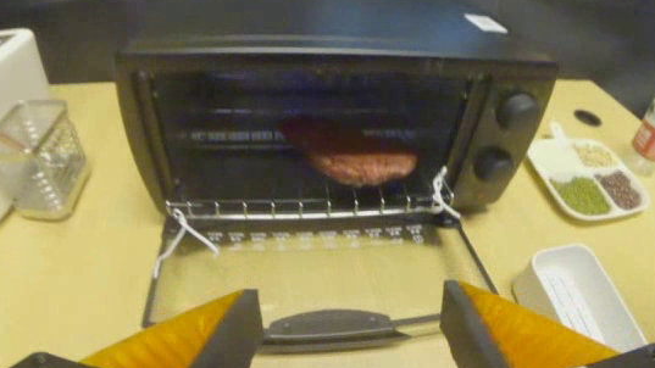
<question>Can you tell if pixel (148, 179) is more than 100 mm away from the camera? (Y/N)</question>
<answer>Y</answer>
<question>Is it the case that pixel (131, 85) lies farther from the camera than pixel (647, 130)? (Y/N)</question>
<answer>N</answer>
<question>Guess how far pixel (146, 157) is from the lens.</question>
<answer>302 mm</answer>
